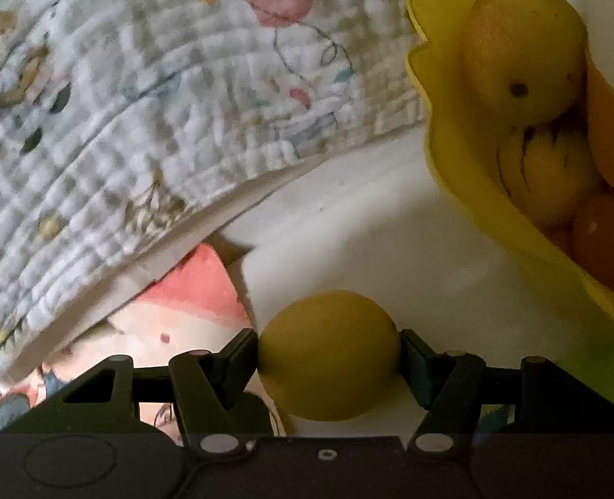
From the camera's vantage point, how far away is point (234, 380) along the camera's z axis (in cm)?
10.4

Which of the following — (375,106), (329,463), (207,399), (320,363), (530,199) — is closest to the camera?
(329,463)

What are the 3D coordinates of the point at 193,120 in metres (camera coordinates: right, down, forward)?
(-0.076, -0.086, 0.226)

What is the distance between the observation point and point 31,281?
0.876ft

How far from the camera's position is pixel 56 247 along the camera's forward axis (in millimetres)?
259

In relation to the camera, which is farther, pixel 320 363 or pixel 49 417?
pixel 320 363

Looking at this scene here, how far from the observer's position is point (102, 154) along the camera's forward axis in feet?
0.72

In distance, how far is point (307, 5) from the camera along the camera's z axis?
0.19 m

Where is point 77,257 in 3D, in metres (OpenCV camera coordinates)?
(-0.199, 0.007, 0.272)

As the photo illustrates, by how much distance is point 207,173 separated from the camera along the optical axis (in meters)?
0.26

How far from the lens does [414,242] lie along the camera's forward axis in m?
0.31

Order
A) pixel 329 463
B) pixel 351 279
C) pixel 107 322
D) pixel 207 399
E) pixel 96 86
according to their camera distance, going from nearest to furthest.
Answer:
1. pixel 329 463
2. pixel 207 399
3. pixel 96 86
4. pixel 351 279
5. pixel 107 322

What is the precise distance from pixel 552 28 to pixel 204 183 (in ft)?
0.86

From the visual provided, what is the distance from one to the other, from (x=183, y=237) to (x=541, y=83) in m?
0.32

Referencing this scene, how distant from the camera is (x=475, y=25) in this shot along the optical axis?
0.602 feet

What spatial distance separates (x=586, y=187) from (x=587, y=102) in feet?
0.20

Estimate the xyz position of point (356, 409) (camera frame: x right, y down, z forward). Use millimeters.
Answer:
(17, 57, 120)

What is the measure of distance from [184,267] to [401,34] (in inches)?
11.86

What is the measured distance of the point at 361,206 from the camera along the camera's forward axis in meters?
0.36

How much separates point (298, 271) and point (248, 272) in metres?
0.06

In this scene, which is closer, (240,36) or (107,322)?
(240,36)

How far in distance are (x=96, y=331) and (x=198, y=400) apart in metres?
0.41

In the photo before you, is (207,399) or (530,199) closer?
(207,399)
